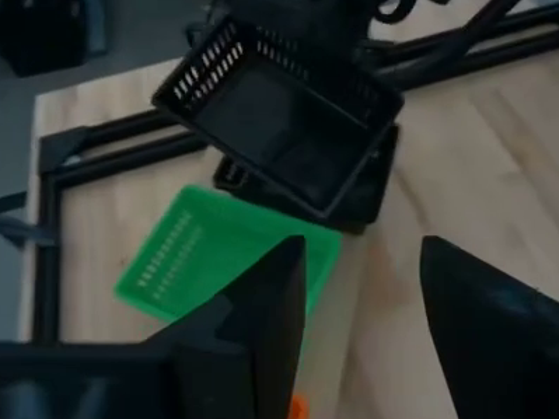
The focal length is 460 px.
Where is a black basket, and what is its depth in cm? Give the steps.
Position in the image: (280, 104)
Edges: (197, 46), (366, 161)
Size in the image = sqrt((366 - 197)**2 + (161 - 46)**2) = 204 px
Physical size ~ 14.7 cm
Distance from the camera = focal length * physical size / size in the image = 460 * 14.7 / 204 = 33.1 cm
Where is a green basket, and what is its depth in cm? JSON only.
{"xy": [216, 233], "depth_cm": 43.2}
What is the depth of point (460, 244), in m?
0.48
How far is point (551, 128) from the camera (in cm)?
56.5
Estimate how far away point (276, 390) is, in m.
0.07
